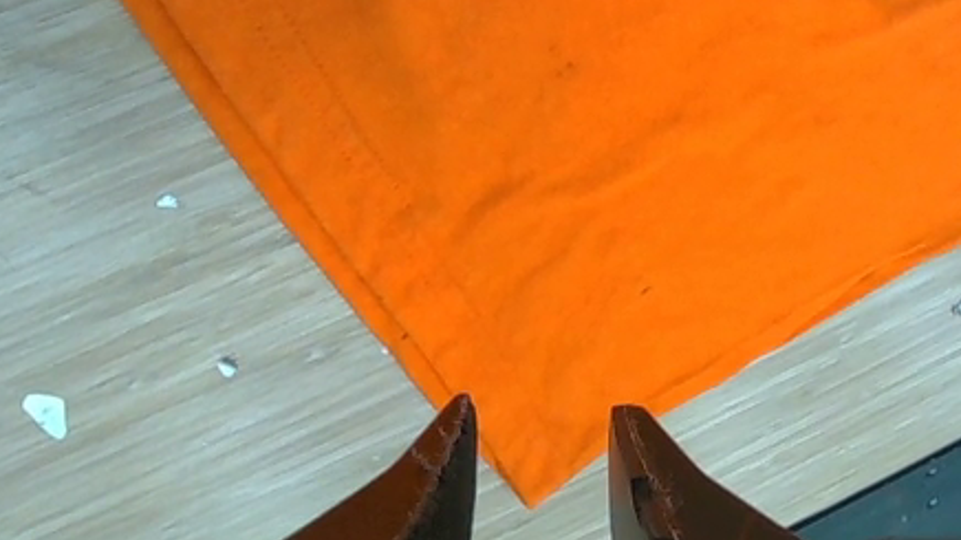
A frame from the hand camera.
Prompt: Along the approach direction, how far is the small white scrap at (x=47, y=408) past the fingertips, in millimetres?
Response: It's 45 millimetres.

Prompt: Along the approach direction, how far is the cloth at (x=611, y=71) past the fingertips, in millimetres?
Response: It's 117 millimetres.

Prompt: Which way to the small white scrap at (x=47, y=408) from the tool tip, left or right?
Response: Easy: left.

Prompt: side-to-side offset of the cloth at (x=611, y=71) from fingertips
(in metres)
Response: Around 0.017 metres to the right.

